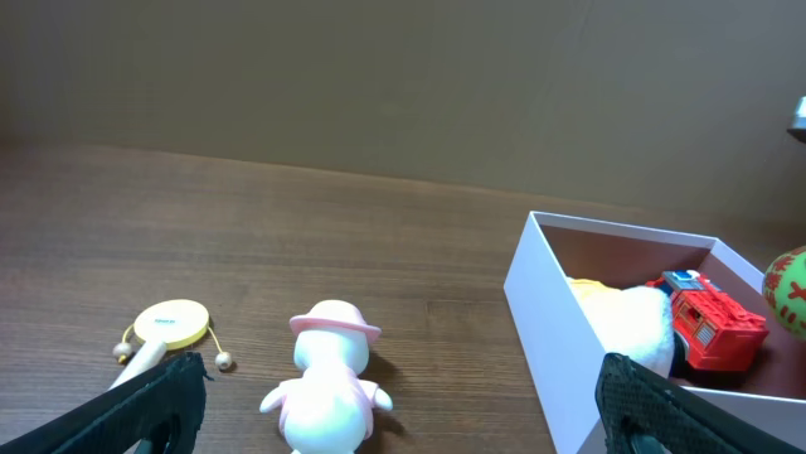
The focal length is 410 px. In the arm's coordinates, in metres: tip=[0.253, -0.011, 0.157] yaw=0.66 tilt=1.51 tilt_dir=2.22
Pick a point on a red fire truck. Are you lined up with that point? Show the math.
Red fire truck: at (720, 332)
Going straight down, the gripper lands: below the picture
Error right in the picture ≈ 0.262 m
Error up in the picture ≈ 0.163 m
Picture right, in the arm's axes = (cos(yaw), sin(yaw)) = (cos(0.66), sin(0.66)) = (0.790, 0.613)
Picture up, in the arm's axes = (-sin(yaw), cos(yaw)) = (-0.613, 0.790)
Move = error right × picture right + error up × picture up = 0.262 × (0.790, 0.613) + 0.163 × (-0.613, 0.790) = (0.107, 0.289) m
New position = tip + move = (0.253, -0.011) + (0.107, 0.289) = (0.360, 0.278) m
Length of the move = √(0.107² + 0.289²) = 0.308 m
Lined up (within 0.02 m)? 0.308 ≥ 0.02, so no
